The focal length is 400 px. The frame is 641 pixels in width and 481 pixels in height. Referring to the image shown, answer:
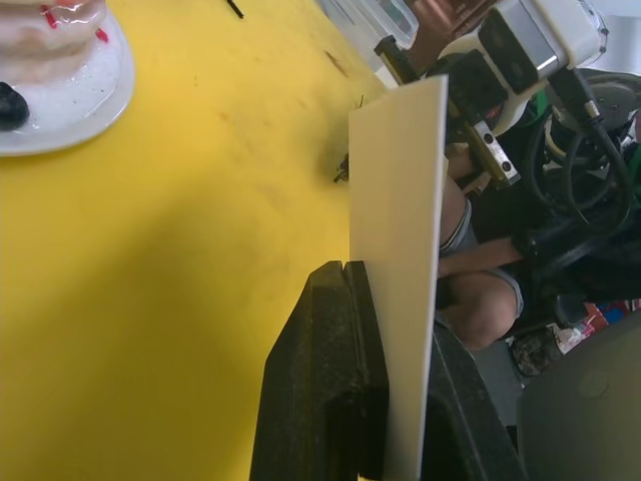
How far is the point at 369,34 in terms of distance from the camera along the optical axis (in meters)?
0.489

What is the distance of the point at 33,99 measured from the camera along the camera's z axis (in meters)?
0.122

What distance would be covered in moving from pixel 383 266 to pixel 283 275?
0.115m

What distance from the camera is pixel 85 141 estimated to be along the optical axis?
0.470 feet

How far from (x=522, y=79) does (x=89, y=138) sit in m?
0.193

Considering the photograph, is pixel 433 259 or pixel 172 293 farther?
pixel 172 293

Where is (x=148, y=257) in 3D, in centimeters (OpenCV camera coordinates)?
(-6.0, 0.7, 13.5)

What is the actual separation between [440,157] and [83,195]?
12.5 centimetres

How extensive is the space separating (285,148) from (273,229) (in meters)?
0.064

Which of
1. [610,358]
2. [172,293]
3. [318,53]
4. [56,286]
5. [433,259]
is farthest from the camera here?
[318,53]

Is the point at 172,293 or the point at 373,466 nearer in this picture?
the point at 373,466

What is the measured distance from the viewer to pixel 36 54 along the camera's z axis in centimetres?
11.9

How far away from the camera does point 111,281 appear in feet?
0.400

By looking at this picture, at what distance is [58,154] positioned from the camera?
0.438 feet

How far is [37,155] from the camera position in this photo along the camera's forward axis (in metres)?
0.128

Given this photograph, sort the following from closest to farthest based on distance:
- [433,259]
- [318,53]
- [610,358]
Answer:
[433,259], [610,358], [318,53]

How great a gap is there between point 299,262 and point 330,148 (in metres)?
0.107

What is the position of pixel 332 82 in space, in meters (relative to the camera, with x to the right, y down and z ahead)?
(0.008, -0.131, 0.332)

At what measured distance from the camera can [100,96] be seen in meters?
0.144

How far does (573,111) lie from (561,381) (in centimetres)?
17.5

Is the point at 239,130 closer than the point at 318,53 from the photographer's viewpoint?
Yes

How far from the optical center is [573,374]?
0.253m

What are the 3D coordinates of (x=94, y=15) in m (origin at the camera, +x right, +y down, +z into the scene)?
(-0.076, -0.074, 0.129)
